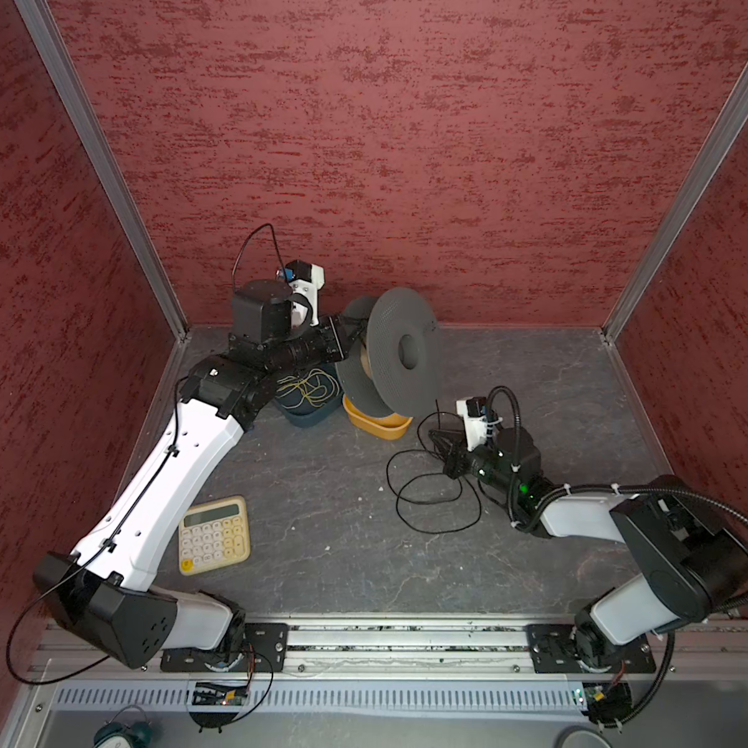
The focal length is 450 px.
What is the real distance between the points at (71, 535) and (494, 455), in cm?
79.0
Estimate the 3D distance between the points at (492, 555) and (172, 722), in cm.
59.6
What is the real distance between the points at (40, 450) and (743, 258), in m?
1.283
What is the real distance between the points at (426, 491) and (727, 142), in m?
0.891
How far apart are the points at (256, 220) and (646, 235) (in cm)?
89.5
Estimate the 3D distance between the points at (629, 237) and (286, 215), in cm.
79.0
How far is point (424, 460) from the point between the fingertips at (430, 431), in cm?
12.6
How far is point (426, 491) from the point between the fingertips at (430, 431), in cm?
14.4
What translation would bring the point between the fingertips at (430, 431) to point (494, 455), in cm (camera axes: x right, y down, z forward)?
8.8, 2.0, -14.9
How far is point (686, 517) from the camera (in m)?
0.521
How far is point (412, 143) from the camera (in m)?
0.873
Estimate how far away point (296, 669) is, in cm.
74.4
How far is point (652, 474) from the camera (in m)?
0.975
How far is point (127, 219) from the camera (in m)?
0.995
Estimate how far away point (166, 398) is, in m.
1.123
